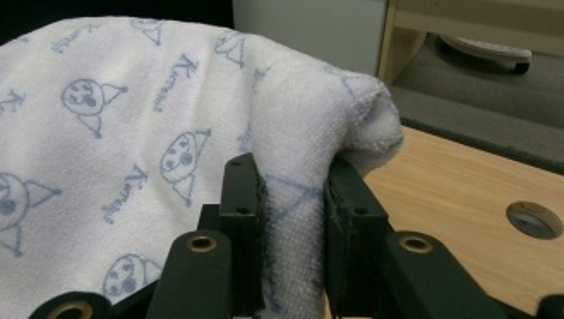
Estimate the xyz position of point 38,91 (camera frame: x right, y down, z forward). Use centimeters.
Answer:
(-9.7, -2.7, 14.1)

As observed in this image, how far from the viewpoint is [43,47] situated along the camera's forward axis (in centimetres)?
15.4

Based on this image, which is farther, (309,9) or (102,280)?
(309,9)

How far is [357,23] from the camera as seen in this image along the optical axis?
140.5 cm

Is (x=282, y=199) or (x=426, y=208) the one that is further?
(x=426, y=208)

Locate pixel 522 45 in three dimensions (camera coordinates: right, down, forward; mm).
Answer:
(748, -357, 1221)

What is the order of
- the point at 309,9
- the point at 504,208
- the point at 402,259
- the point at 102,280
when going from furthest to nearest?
the point at 309,9, the point at 504,208, the point at 102,280, the point at 402,259

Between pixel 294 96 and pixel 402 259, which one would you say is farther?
pixel 294 96

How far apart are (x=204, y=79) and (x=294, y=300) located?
88mm

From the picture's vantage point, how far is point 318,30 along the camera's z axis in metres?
1.49

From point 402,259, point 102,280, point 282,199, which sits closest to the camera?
point 402,259

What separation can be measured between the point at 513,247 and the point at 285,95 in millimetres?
369

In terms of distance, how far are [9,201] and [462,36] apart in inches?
56.26

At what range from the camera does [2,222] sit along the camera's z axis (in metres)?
0.12

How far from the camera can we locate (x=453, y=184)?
0.44m

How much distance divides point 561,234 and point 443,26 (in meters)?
1.09

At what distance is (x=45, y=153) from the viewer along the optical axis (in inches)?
4.99

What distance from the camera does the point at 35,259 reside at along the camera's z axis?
0.387 feet

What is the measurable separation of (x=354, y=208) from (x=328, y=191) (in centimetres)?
1.2

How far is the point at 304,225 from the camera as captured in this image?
0.287 ft

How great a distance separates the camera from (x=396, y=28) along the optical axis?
56.21 inches

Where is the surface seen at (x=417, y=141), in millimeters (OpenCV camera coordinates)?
(173, -23, 494)

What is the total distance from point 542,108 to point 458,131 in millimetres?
365
